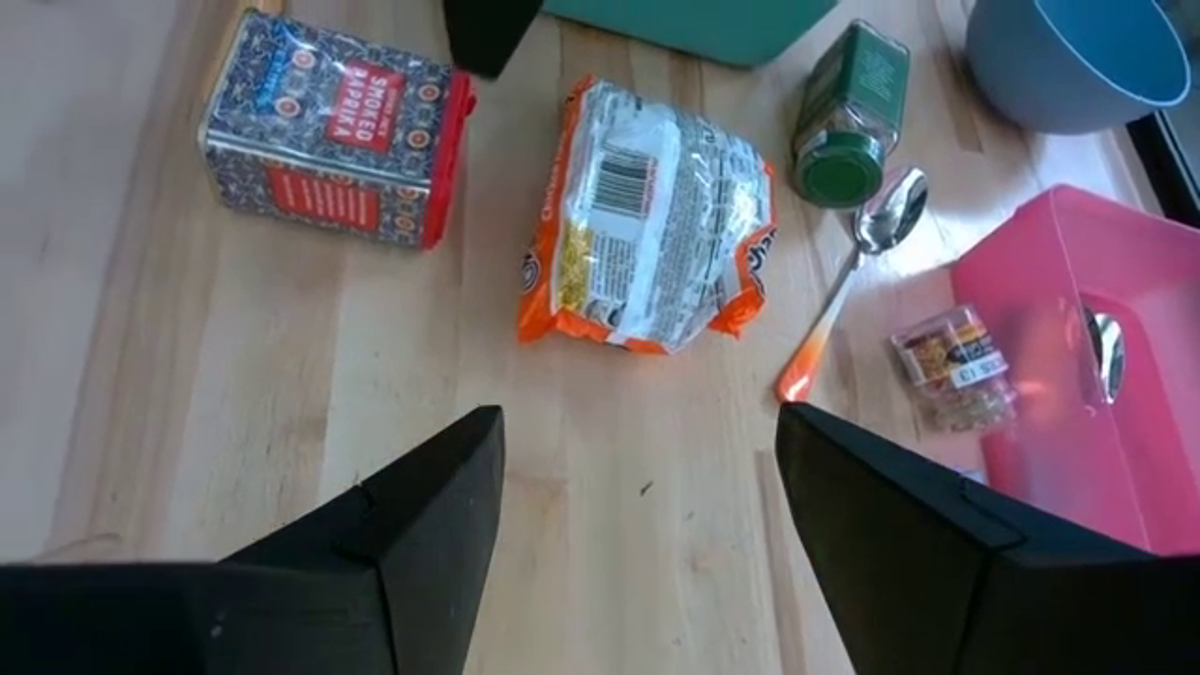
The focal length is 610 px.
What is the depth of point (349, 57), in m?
0.224
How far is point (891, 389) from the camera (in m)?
0.314
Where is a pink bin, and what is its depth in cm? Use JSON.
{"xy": [1097, 460], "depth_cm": 26.7}
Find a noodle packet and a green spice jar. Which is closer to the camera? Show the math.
Noodle packet: at (657, 227), depth ≈ 25.6 cm
Green spice jar: at (852, 111), depth ≈ 31.7 cm
Comparison: 25.6 < 31.7
Closer to the camera: noodle packet
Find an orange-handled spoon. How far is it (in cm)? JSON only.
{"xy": [889, 214], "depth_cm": 33.2}
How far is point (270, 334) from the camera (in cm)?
22.3
